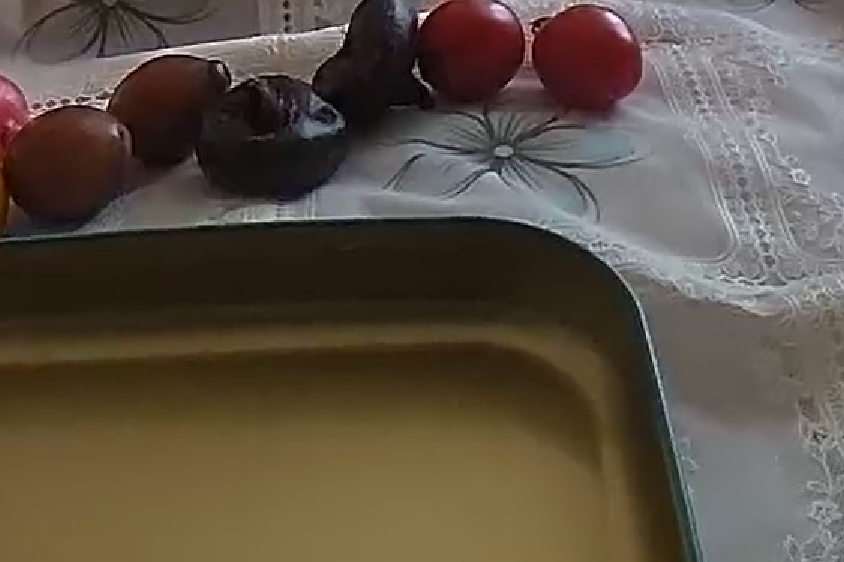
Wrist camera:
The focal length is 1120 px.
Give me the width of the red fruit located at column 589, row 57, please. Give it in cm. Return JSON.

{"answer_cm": 3.3}

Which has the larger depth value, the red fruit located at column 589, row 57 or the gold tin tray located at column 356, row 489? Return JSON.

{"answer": "red fruit"}

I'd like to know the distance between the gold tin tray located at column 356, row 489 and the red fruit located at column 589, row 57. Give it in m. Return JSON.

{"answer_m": 0.168}

